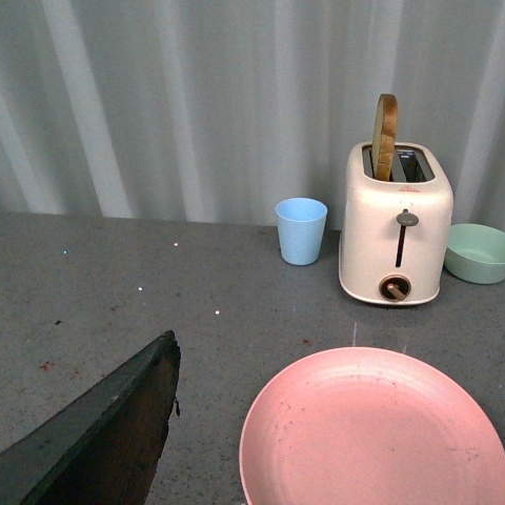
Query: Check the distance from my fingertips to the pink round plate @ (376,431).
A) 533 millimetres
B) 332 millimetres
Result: B
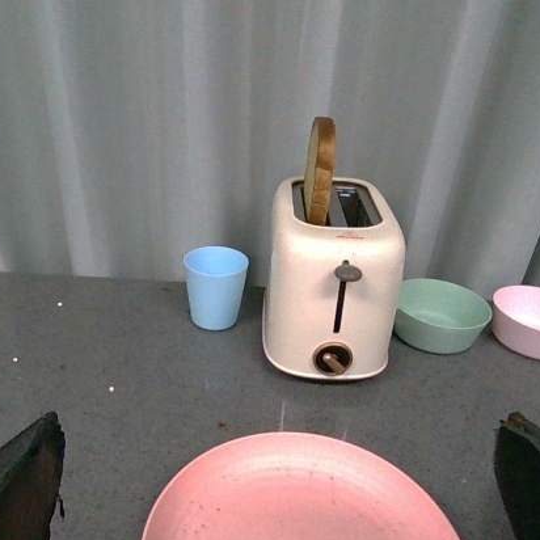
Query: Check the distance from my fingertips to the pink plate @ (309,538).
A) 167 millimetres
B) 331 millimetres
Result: B
